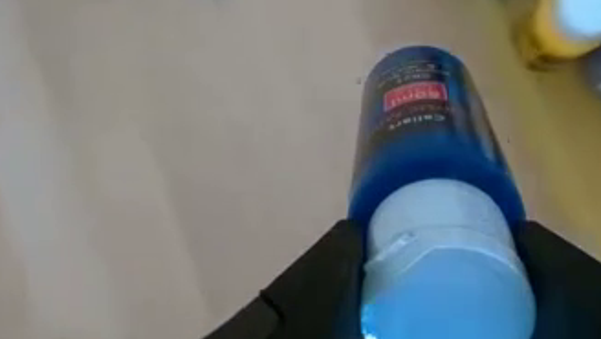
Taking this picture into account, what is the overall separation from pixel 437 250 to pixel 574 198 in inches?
9.24

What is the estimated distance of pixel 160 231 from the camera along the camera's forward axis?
35.7cm

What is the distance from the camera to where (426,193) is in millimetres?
98

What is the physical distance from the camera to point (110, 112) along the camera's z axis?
1.181 ft

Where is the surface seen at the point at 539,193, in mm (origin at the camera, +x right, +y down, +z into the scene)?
(136, 14, 325)

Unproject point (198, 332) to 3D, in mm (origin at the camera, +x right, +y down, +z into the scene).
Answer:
(-56, 92, 355)

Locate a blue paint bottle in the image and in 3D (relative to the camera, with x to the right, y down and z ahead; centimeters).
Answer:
[427,169], at (2.3, 0.0, 10.5)

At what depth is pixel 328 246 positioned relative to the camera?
9.2 centimetres

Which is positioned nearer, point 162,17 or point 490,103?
point 490,103

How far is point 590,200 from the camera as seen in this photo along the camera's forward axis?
320 millimetres

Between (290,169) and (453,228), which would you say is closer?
(453,228)

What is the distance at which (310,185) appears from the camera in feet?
1.13

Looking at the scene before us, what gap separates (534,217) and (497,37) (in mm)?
104

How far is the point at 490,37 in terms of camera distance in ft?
1.04

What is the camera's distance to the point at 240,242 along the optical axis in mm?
351

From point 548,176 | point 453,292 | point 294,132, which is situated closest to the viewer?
point 453,292

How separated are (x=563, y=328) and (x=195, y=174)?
29.3 cm

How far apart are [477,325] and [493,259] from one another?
11 mm
